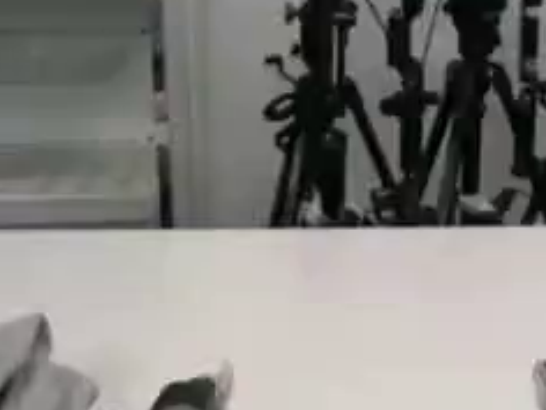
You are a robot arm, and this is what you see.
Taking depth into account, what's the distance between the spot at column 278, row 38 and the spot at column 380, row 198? 0.54 meters
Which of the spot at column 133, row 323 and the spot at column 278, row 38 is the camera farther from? the spot at column 278, row 38
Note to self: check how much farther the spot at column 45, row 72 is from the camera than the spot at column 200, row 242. 0.74 meters
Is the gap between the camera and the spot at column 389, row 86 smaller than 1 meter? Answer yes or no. no
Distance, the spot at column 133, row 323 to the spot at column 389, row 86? 1.20 meters
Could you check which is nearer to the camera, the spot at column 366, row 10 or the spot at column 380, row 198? the spot at column 380, row 198
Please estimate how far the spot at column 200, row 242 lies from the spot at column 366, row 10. 1.08 meters
